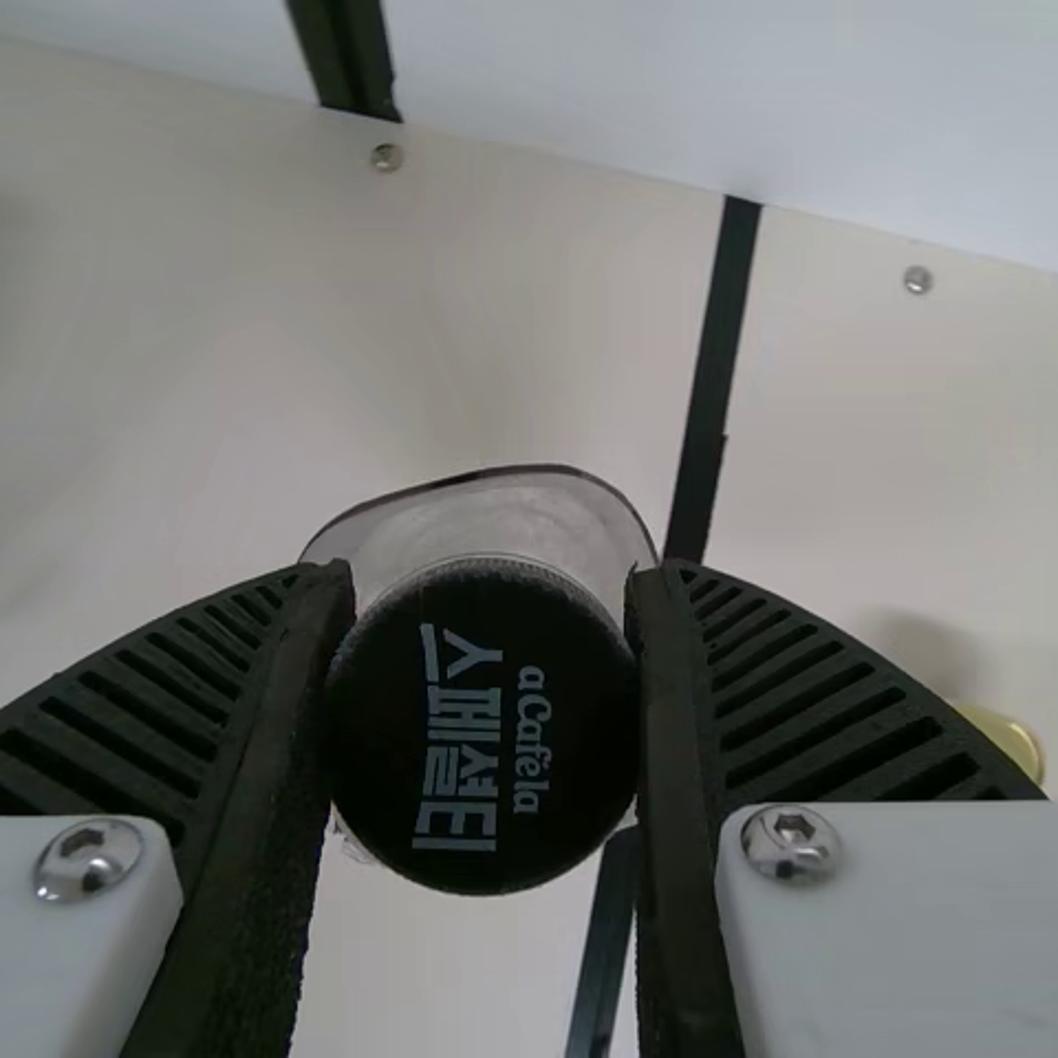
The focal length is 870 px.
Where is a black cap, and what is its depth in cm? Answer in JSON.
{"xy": [481, 688], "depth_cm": 9.8}
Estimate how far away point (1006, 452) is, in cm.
40.2
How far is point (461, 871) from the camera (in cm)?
10.1
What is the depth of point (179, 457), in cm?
37.7
